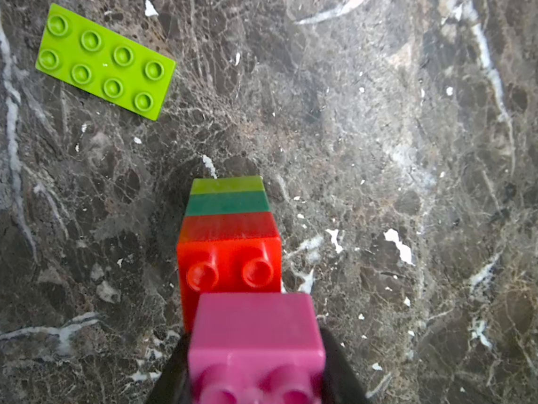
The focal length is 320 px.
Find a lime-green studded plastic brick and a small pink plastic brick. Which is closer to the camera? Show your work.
Lime-green studded plastic brick: at (88, 56), depth ≈ 16.0 cm
Small pink plastic brick: at (257, 352), depth ≈ 7.3 cm
Compare the depths: 7.3 < 16.0
Answer: small pink plastic brick
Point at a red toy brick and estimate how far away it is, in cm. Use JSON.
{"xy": [229, 246], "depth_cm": 9.5}
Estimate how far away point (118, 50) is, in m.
0.159
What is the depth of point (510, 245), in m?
0.217
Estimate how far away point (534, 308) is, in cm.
23.2
